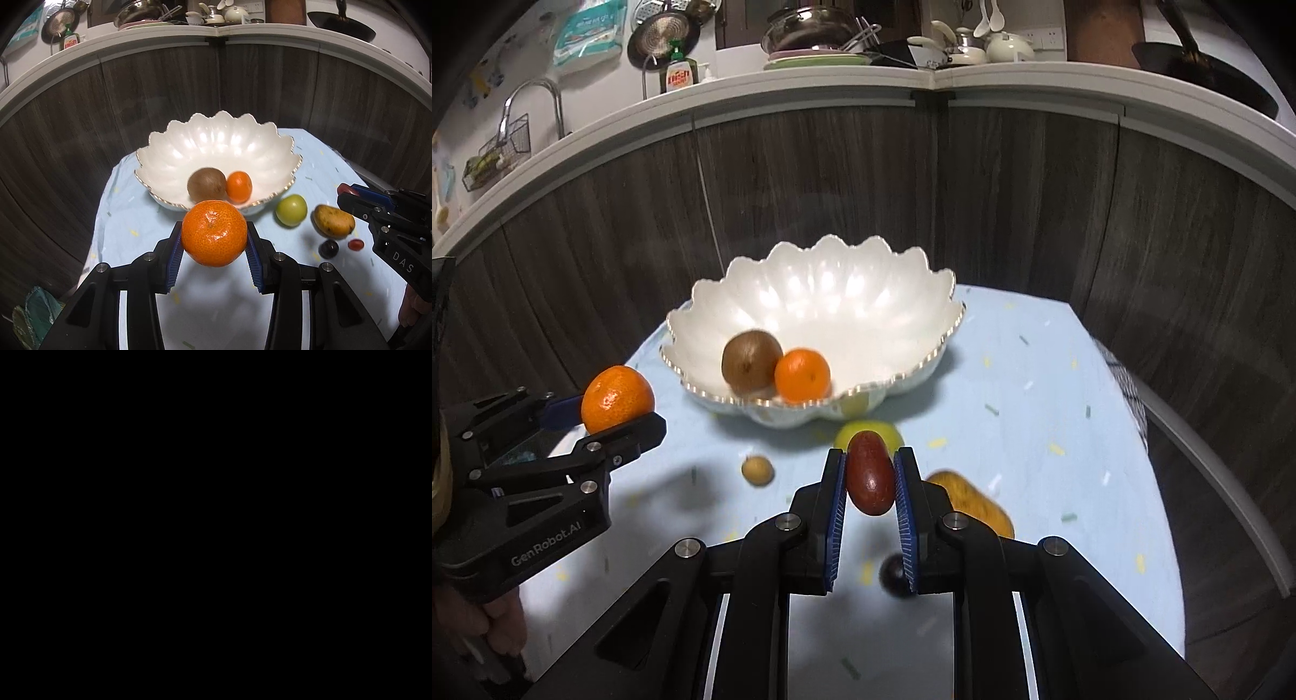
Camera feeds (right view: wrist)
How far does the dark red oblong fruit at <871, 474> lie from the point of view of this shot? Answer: 107 millimeters
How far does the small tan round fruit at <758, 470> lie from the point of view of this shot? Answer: 219 millimeters
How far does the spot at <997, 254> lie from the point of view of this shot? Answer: 523 millimeters
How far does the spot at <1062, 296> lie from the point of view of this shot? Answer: 425 millimeters
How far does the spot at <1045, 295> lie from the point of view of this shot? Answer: 457 millimeters
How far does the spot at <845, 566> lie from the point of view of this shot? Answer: 180 millimeters
